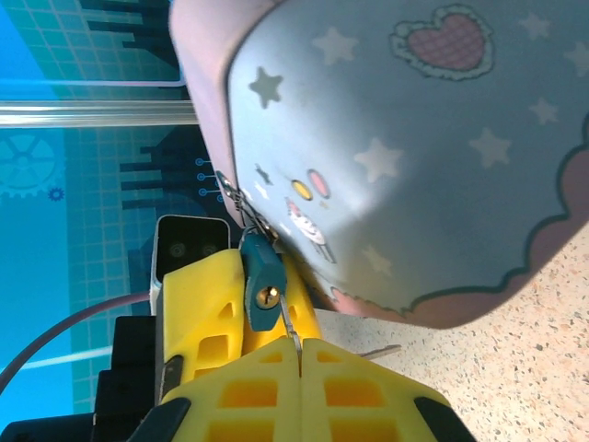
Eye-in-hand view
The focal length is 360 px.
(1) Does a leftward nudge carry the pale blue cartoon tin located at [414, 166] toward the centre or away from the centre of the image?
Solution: toward the centre
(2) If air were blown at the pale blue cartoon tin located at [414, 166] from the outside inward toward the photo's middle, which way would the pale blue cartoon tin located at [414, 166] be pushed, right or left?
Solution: left
